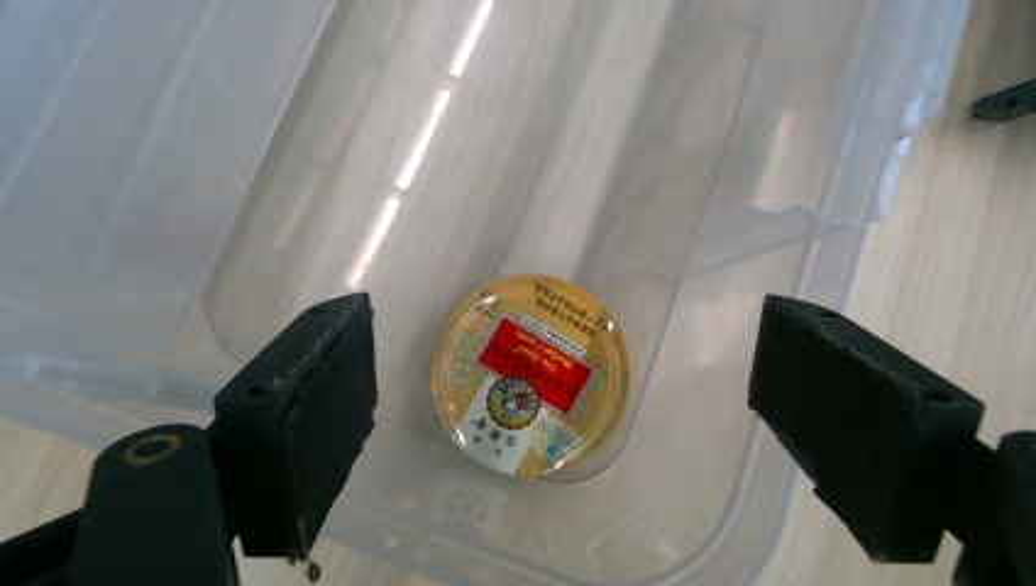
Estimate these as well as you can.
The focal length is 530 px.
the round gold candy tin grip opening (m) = 0.069
